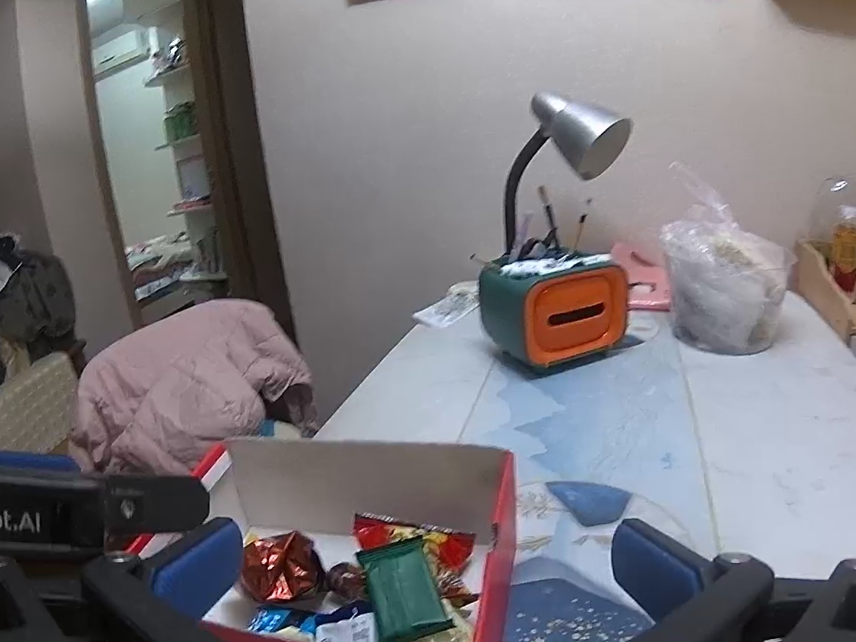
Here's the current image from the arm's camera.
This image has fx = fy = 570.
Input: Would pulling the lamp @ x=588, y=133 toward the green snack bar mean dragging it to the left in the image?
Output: yes
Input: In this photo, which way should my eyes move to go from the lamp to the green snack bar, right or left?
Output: left
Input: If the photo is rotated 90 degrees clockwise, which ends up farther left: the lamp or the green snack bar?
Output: the green snack bar
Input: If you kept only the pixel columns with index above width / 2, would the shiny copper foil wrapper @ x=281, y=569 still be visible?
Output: no
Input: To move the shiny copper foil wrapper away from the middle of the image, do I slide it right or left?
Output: left
